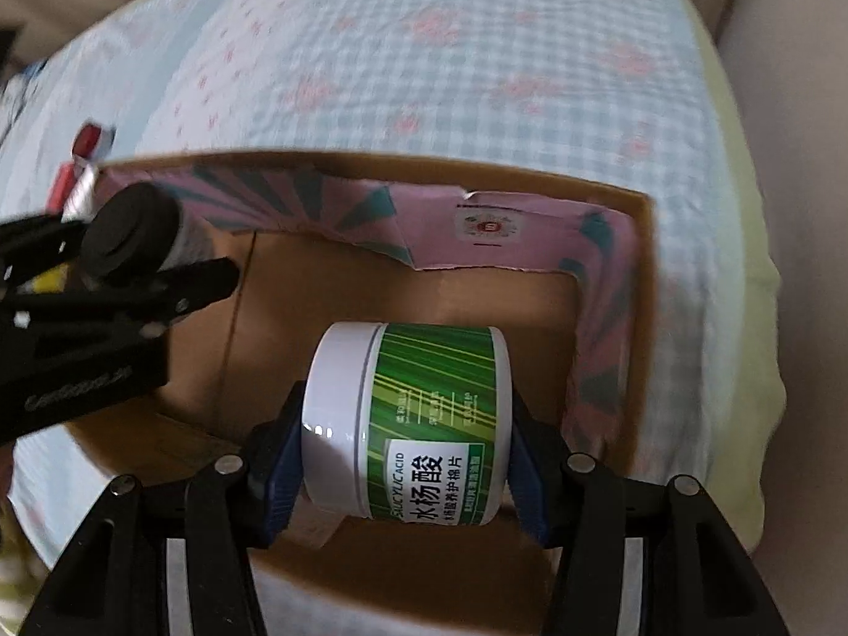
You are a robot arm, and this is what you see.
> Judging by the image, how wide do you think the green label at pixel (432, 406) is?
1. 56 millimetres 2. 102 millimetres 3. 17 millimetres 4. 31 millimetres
4
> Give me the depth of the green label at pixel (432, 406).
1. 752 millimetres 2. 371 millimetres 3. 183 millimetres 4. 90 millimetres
4
